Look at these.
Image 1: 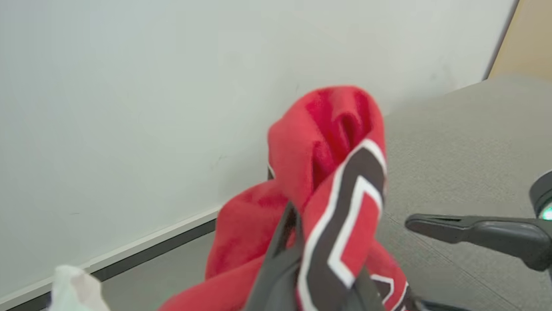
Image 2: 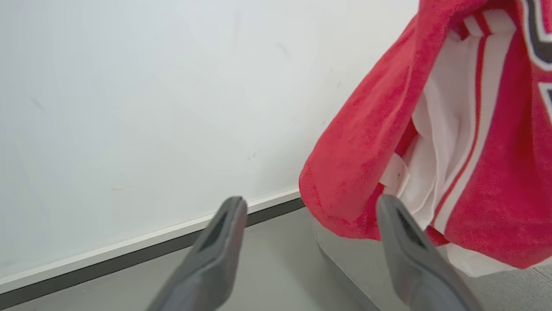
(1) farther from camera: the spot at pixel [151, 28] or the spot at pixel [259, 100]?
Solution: the spot at pixel [259, 100]
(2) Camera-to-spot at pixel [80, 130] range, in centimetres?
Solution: 56.3 centimeters
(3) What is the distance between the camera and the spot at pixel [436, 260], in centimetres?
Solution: 7.4 centimeters
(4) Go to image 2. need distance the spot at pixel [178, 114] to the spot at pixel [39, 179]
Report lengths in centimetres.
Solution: 25.1 centimeters
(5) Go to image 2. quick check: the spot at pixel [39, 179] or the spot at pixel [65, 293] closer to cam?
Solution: the spot at pixel [39, 179]
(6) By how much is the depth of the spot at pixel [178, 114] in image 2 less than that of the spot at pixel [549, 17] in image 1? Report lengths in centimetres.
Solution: 55.2 centimeters
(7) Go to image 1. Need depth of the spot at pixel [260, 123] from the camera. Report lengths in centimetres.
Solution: 80.4 centimeters
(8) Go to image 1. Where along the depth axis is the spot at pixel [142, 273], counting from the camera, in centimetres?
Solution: 73.8 centimeters
